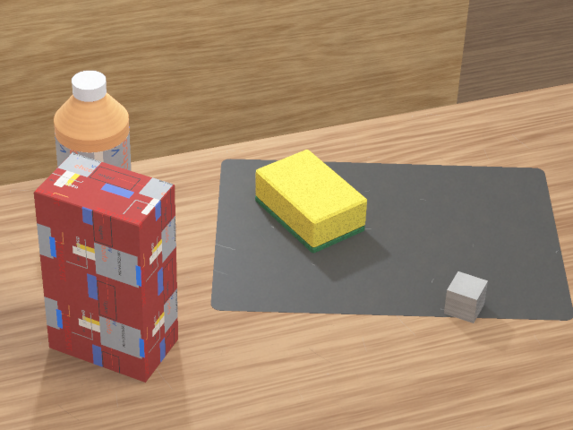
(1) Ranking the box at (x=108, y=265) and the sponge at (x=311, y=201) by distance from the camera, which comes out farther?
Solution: the sponge
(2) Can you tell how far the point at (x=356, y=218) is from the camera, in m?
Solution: 1.35m
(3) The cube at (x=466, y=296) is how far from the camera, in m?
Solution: 1.26m
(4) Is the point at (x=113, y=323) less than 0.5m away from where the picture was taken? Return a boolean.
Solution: false
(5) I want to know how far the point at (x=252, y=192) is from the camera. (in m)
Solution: 1.41m
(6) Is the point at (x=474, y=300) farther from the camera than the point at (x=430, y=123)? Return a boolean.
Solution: false
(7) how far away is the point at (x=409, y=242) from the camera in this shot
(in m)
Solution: 1.36m
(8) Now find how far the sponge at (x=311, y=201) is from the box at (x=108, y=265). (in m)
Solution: 0.26m
